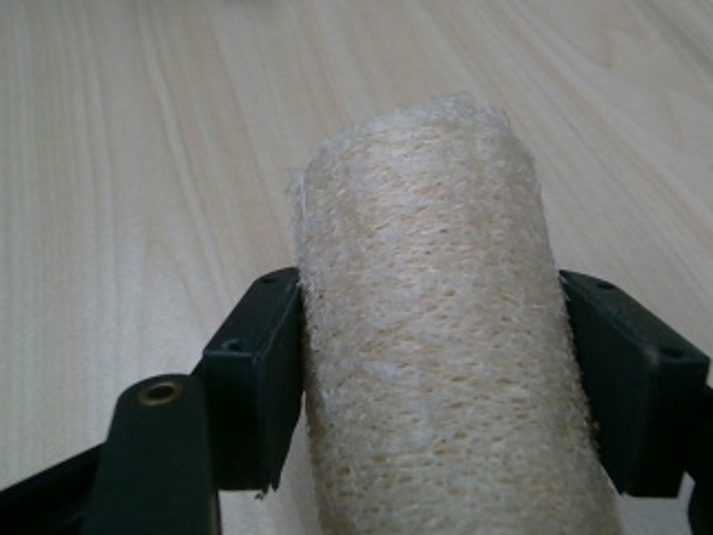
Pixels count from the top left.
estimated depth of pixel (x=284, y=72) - 17.9 cm
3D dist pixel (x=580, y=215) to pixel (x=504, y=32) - 8.5 cm
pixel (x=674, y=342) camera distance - 6.4 cm
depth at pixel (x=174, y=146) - 16.6 cm
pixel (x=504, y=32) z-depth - 18.2 cm
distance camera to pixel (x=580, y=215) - 14.2 cm
